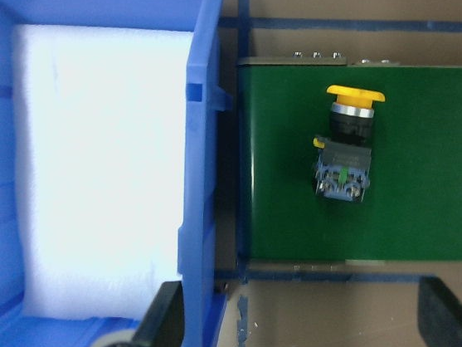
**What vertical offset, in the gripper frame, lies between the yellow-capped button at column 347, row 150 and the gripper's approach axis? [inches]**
up: 1.7 inches

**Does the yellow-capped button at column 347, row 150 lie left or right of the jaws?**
right

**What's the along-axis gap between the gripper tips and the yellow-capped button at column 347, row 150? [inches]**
4.8 inches

